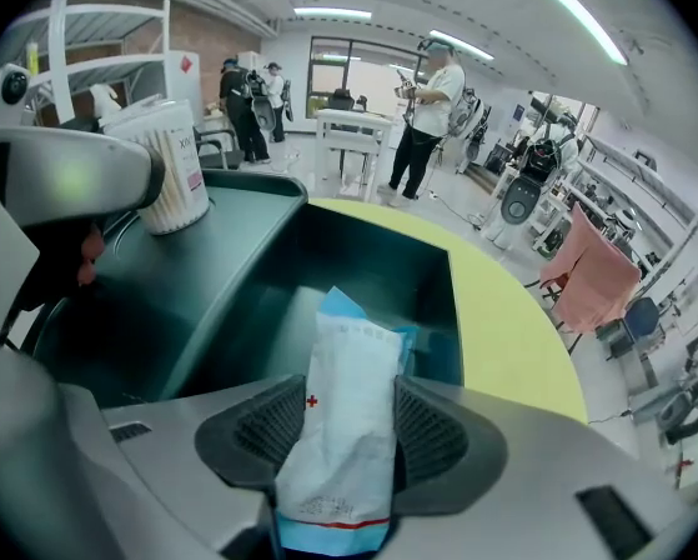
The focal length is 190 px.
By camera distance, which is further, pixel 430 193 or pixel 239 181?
pixel 430 193

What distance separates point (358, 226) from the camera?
152 mm

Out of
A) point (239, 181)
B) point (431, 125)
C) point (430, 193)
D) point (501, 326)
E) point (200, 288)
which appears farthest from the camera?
point (430, 193)

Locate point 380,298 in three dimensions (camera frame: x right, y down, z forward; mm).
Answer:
(29, 17, 172)

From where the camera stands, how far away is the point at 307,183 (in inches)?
85.50

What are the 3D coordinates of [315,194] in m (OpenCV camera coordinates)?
(-0.372, -0.954, 1.993)

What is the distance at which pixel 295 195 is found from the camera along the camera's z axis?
0.477 feet

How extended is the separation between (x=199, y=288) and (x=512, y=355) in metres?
0.304

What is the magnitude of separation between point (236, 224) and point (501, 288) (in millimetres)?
335

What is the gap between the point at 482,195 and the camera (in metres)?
3.037

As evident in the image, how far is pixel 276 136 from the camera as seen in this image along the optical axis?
3264mm

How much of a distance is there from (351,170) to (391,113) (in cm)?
302.2

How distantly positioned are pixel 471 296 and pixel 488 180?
4.747m

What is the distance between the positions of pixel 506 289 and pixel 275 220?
1.048 ft

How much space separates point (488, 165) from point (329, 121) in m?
5.459

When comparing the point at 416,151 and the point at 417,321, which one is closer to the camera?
the point at 417,321

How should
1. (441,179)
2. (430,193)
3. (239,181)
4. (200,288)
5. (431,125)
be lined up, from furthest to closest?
1. (441,179)
2. (430,193)
3. (431,125)
4. (239,181)
5. (200,288)

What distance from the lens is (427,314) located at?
15.1 cm

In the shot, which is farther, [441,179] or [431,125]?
[441,179]

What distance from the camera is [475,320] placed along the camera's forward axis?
7.90 inches

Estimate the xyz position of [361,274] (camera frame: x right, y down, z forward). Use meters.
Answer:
(0.012, -0.005, 0.183)

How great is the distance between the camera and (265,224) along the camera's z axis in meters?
0.120

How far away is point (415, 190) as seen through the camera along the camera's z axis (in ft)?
6.173
